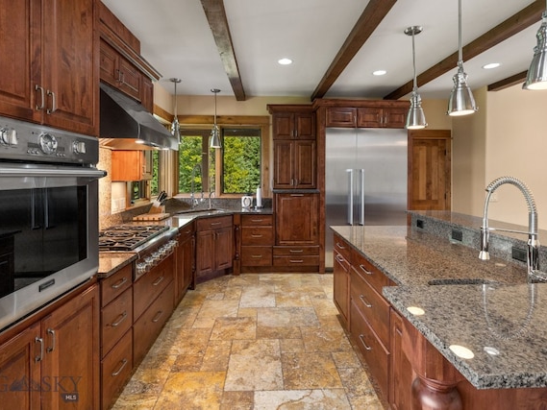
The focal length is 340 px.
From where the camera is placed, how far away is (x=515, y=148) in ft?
16.3

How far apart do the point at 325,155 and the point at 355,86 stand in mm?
1108

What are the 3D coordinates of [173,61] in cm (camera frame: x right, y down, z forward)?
(-113, -162, 386)

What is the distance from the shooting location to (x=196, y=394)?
6.94 ft

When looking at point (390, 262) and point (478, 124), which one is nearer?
point (390, 262)

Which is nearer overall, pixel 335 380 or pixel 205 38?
pixel 335 380

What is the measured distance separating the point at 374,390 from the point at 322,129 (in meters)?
3.41

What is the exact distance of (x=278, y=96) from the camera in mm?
5426

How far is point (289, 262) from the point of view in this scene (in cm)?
494

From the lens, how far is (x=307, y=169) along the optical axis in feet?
16.6

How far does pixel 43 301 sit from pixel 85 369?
54 cm

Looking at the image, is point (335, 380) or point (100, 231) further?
point (100, 231)

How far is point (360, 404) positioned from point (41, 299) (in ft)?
5.83

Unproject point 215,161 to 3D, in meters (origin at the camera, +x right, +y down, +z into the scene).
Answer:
(-0.93, -0.70, 5.49)

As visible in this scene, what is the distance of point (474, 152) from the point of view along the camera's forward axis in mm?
5196

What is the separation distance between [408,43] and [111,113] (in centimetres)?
284

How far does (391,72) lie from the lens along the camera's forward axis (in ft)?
14.0

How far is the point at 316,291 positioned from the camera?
13.6 feet

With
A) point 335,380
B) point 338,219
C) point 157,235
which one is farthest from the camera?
point 338,219

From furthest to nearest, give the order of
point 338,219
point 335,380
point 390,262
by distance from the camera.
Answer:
point 338,219 → point 335,380 → point 390,262

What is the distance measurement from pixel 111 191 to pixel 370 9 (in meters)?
2.73

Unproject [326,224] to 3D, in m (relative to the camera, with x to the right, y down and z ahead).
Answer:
(0.75, 0.27, 4.87)

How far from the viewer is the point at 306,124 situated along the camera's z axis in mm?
5055
